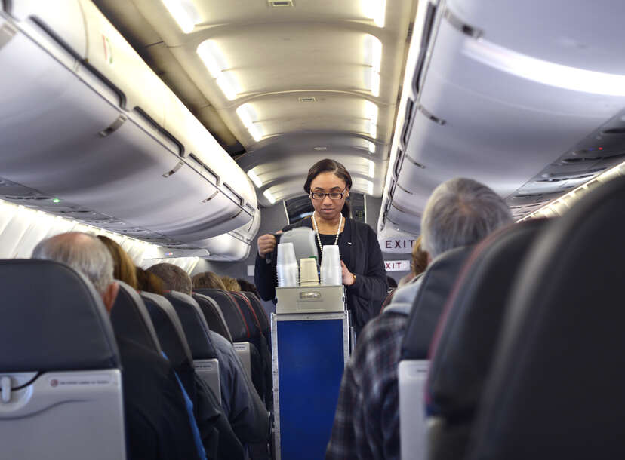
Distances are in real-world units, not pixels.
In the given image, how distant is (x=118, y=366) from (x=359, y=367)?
66 cm

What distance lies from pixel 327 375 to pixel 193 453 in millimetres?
1765

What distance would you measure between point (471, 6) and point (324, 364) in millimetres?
2131

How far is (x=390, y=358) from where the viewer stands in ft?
5.73

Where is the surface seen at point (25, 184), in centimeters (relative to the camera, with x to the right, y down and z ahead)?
(-265, -42, 623)

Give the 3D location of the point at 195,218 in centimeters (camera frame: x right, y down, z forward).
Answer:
(-185, -19, 1069)

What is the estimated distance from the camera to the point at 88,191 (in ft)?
23.2

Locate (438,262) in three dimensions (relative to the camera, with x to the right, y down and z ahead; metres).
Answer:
(0.27, 0.07, 1.42)

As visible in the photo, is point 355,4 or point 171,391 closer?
point 171,391

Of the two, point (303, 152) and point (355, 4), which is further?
point (303, 152)

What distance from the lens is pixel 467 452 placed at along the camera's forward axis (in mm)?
817

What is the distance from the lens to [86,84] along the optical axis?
4508 mm

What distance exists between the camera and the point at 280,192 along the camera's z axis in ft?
61.1

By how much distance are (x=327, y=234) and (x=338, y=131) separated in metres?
8.72

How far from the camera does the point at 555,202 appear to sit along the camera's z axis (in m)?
10.6

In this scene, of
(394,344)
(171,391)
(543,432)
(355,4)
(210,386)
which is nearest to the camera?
(543,432)

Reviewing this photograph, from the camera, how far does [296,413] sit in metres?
4.00

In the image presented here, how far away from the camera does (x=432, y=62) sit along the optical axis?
4.68 meters

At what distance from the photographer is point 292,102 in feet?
34.7

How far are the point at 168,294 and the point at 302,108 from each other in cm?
804

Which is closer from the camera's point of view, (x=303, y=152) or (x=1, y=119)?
(x=1, y=119)

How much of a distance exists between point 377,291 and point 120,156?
3.24 metres

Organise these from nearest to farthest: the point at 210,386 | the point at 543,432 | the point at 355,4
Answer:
the point at 543,432 < the point at 210,386 < the point at 355,4
